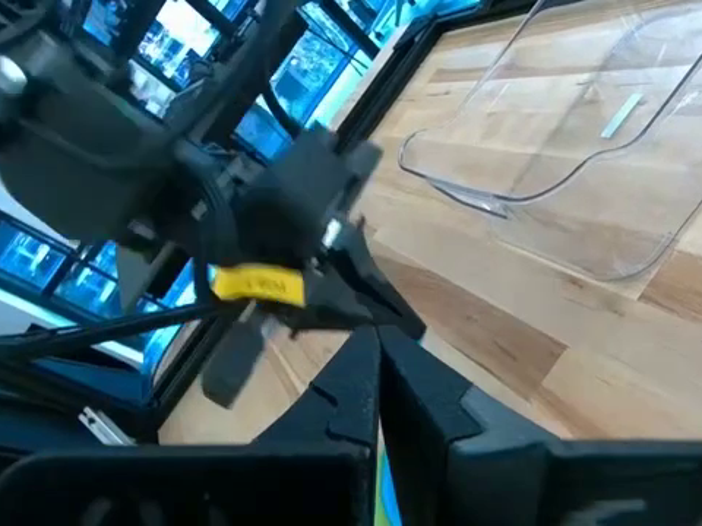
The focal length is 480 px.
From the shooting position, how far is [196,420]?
621 millimetres

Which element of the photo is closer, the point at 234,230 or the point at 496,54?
the point at 234,230

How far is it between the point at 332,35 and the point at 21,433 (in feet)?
9.446

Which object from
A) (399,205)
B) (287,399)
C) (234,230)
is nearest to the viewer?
(234,230)

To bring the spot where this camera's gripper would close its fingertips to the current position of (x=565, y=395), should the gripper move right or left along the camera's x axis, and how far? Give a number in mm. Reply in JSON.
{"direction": "right", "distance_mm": 123}

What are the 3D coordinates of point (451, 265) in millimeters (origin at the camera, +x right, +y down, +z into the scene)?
(89, 2, 426)

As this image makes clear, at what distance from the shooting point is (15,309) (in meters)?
3.008

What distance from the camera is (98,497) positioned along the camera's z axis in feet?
0.114

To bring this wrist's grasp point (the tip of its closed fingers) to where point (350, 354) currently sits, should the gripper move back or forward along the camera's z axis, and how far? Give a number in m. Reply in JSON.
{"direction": "back", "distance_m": 0.022}

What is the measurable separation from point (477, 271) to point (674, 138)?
16.5 centimetres

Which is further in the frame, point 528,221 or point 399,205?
point 399,205

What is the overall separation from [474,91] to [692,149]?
11.01 inches

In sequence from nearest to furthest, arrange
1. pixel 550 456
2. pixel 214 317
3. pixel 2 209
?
pixel 550 456, pixel 214 317, pixel 2 209

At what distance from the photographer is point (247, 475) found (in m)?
0.034

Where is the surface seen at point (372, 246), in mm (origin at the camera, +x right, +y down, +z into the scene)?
(24, -19, 538)

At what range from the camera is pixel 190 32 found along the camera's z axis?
105.18 inches

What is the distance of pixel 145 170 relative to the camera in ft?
0.643

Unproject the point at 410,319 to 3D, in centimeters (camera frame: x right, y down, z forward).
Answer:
(3.6, 3.4, 29.0)

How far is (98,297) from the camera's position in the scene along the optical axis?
3202mm

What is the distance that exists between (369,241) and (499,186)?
0.168m

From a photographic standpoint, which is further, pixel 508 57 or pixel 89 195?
pixel 508 57

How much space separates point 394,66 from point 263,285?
603 millimetres

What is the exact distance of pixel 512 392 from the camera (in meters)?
0.316

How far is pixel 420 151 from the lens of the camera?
57.1cm

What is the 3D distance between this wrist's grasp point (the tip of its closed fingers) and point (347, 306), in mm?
163

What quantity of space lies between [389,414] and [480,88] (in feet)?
1.744

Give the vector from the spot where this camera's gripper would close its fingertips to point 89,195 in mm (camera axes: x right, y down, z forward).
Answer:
(-115, -47, 83)
